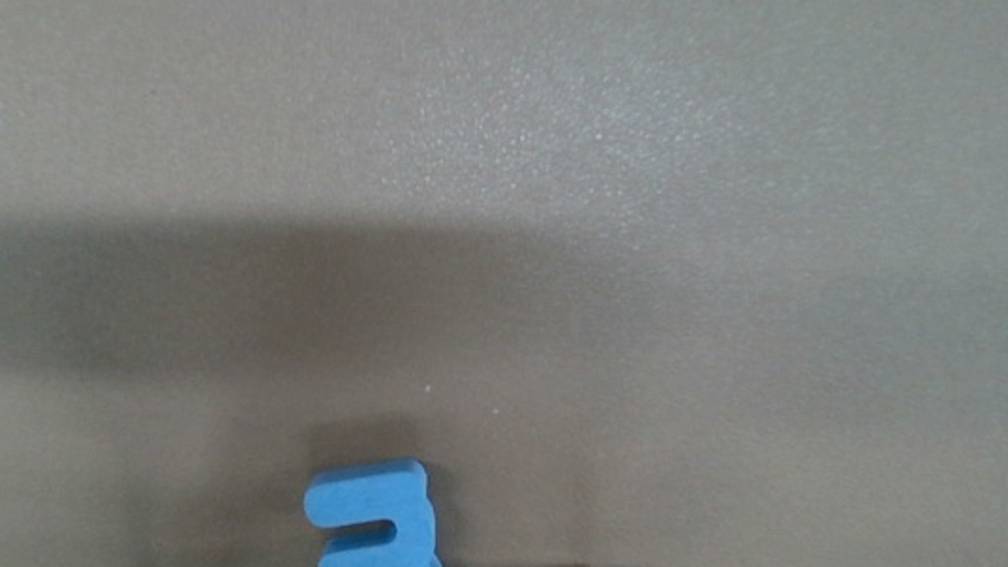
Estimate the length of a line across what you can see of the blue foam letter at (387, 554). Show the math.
Real span ~ 2.3 cm
Endpoints: (320, 566), (435, 547)
Apparent span = sqrt((435 - 320)**2 + (566 - 547)**2) = 117 px
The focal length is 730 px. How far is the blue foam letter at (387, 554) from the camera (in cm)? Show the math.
Distance = focal length * real span / apparent span = 730 * 2.3 / 117 = 14.4 cm
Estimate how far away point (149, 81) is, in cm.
13.4
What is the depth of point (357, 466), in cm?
14.5
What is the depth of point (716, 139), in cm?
13.4
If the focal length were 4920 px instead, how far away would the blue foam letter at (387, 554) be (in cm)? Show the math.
Distance = focal length * real span / apparent span = 4920 * 2.3 / 117 = 96.7 cm
